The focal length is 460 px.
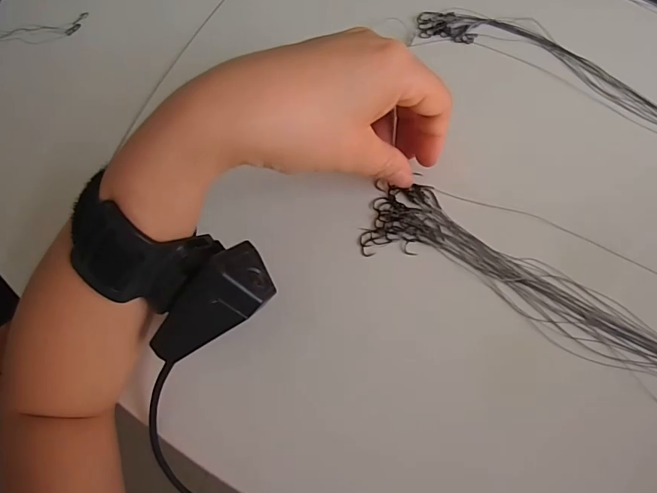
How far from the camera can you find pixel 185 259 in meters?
0.198

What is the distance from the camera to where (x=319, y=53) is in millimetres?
174

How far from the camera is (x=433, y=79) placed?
195 millimetres

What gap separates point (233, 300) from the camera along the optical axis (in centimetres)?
19.6

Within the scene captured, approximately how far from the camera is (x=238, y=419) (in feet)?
0.768

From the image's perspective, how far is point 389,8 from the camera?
28.2 cm

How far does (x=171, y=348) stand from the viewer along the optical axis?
21.5 centimetres

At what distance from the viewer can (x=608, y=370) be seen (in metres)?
0.193
